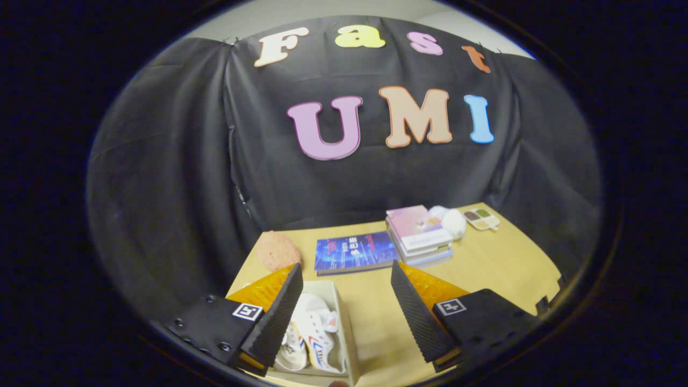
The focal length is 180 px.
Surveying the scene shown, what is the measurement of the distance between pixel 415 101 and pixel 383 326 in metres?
0.945

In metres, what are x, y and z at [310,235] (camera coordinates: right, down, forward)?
(-0.154, 0.167, 0.708)

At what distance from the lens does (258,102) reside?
2.001 feet

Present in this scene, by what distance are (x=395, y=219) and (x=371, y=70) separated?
0.745 meters

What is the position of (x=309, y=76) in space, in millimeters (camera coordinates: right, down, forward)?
(-171, -624, 578)

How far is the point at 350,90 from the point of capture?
0.618 metres

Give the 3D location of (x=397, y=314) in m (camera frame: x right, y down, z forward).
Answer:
(0.121, 0.321, 0.331)

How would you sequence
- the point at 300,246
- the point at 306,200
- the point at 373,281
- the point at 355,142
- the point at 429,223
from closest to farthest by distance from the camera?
1. the point at 373,281
2. the point at 429,223
3. the point at 300,246
4. the point at 355,142
5. the point at 306,200

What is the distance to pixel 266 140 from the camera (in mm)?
684

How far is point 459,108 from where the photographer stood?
64.6 centimetres

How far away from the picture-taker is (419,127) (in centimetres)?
69.5

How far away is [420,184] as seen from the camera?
802 mm

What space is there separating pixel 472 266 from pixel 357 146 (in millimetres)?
691

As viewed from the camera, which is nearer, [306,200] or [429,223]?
[429,223]

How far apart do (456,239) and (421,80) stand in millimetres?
826

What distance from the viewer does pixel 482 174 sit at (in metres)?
0.765

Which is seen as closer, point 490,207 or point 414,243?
point 414,243

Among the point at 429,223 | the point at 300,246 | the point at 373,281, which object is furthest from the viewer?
the point at 300,246

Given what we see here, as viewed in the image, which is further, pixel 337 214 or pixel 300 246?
pixel 337 214

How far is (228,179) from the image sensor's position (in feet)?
2.224

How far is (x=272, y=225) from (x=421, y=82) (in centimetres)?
110.1

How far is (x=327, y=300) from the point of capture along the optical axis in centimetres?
30.6

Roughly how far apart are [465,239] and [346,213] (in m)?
0.553
